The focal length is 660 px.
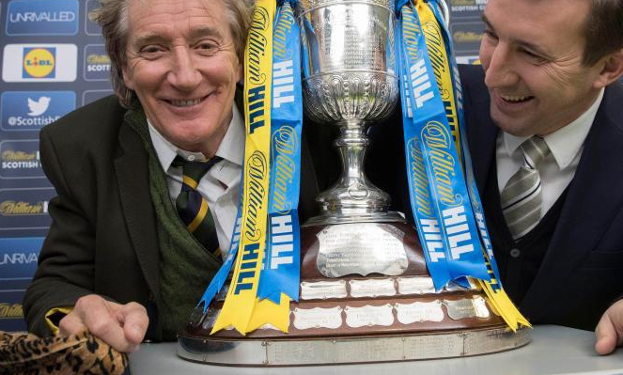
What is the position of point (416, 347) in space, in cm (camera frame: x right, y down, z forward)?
(10, 15, 61)

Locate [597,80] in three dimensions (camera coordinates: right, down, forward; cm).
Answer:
(45, -17, 100)

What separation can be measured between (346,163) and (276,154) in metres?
0.09

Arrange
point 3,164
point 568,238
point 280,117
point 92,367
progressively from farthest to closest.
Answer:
point 3,164 > point 568,238 > point 280,117 > point 92,367

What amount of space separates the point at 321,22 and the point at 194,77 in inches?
7.5

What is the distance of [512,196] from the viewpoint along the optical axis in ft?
3.27

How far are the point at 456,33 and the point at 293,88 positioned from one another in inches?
83.1

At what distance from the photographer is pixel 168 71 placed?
2.89 ft

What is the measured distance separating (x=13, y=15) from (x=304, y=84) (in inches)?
72.3

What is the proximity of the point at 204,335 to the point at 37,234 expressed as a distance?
1766mm

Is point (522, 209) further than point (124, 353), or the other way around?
point (522, 209)

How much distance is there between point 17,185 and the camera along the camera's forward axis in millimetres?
2247

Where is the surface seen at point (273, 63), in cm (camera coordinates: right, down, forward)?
(-5, -15, 82)

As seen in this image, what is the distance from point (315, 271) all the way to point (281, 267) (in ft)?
0.12

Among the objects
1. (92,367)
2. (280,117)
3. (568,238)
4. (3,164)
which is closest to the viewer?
(92,367)

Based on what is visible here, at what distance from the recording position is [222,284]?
2.43 feet

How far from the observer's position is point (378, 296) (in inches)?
25.7

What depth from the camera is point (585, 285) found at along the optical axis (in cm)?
95

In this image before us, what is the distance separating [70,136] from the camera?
1043 mm

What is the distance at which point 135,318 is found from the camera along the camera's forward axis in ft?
2.12

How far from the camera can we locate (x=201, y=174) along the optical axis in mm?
967

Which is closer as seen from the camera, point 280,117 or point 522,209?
point 280,117

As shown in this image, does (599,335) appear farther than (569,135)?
No
